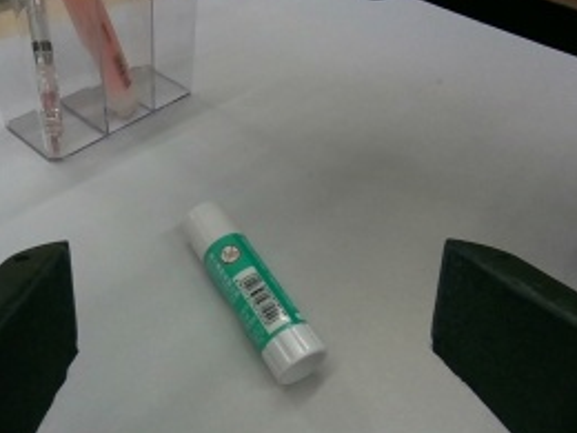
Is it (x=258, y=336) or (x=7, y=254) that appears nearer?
(x=258, y=336)

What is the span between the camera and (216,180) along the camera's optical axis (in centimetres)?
29.7

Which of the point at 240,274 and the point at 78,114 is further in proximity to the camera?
the point at 78,114

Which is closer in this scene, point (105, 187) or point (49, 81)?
point (49, 81)

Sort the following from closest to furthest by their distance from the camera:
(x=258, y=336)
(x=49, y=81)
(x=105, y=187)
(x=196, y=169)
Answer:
(x=258, y=336) → (x=49, y=81) → (x=105, y=187) → (x=196, y=169)

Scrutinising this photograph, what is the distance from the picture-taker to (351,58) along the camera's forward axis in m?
0.448

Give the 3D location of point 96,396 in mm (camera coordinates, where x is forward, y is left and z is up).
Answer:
(187, 79, -75)

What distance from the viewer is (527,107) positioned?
43.5 cm

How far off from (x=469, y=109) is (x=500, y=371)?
362mm

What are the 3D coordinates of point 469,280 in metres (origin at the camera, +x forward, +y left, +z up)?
(0.093, -0.032, -0.012)

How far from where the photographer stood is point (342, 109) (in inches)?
15.07

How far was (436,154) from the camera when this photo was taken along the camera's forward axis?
0.361m

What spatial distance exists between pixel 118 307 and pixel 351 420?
0.116 m

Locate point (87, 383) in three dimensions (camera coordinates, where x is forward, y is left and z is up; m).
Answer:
(0.190, 0.084, -0.070)

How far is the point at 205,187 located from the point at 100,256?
80 millimetres

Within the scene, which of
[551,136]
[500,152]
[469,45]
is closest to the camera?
[500,152]

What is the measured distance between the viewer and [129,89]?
302 millimetres

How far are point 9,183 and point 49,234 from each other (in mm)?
51

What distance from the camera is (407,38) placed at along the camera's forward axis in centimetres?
49.8

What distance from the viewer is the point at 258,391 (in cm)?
20.4

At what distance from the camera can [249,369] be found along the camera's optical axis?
0.693ft

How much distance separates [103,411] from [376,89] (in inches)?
12.94

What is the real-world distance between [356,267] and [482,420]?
0.091 meters
